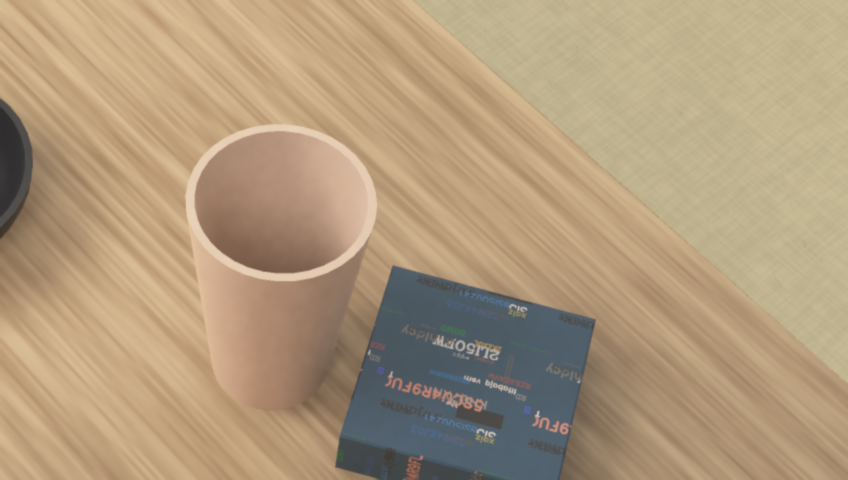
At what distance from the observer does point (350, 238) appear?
66.7 centimetres

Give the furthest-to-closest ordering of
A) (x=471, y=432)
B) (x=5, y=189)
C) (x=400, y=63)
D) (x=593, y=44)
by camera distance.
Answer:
(x=593, y=44)
(x=400, y=63)
(x=5, y=189)
(x=471, y=432)

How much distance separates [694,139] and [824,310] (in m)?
0.23

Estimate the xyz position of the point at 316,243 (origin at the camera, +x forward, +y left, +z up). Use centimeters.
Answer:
(69.3, 4.1, -0.1)

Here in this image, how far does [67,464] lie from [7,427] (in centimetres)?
2.8

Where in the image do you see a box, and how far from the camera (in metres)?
(464, 385), 0.697 metres

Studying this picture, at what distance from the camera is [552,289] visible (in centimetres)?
75.8

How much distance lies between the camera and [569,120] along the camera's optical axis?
72.92 inches

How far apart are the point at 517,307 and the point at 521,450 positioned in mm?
63

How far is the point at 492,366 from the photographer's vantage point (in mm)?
703

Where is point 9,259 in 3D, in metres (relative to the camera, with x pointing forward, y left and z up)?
(0.738, 0.168, -0.008)

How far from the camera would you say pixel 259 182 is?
0.67 meters

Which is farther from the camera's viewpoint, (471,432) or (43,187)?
(43,187)

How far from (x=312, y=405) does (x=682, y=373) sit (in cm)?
15.2

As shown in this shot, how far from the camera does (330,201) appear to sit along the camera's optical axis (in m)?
0.67

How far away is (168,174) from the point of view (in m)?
0.77

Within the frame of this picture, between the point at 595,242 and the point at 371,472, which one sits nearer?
the point at 371,472

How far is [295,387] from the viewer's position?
698mm
